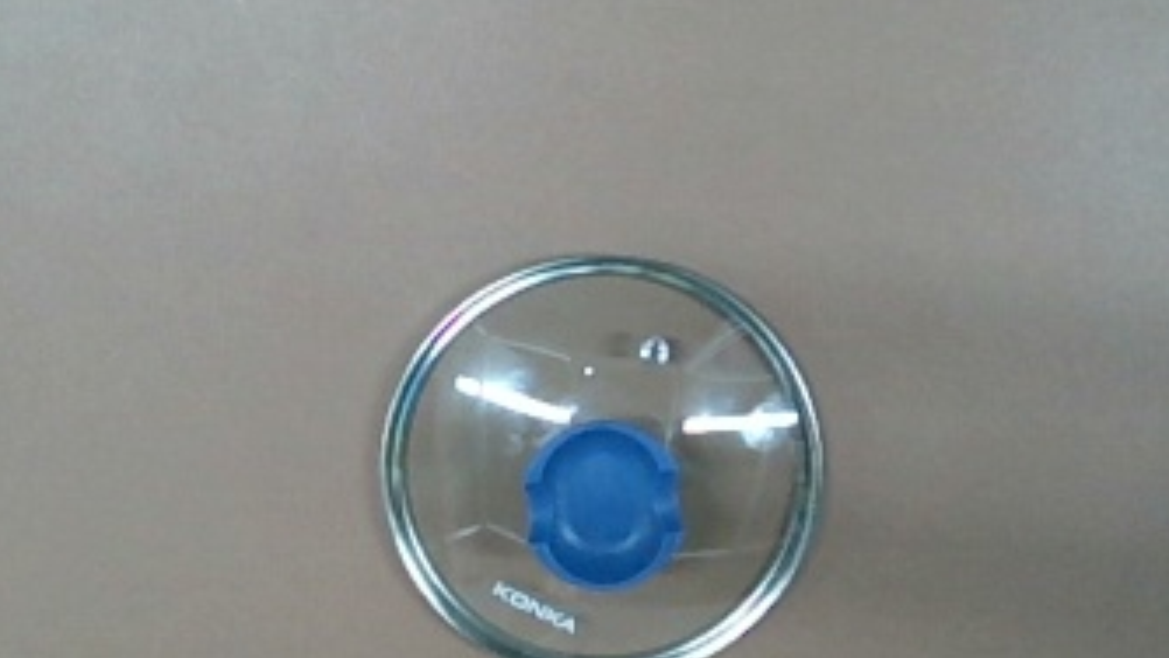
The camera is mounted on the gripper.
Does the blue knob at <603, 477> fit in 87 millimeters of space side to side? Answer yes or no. yes
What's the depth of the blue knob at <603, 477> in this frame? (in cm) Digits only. 49
